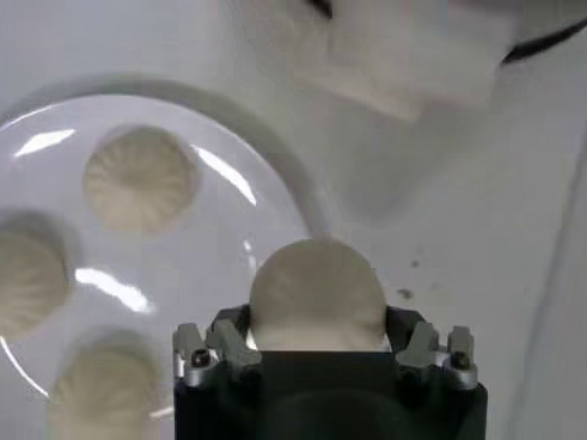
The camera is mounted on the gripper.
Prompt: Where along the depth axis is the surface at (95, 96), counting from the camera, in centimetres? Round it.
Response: around 31 cm

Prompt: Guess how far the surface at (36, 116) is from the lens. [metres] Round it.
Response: around 0.30 m

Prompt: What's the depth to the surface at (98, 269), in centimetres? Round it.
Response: around 33 cm

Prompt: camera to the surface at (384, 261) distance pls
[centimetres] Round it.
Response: around 38 cm

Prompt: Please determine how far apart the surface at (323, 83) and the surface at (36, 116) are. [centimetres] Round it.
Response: around 23 cm

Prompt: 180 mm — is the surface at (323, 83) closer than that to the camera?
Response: no

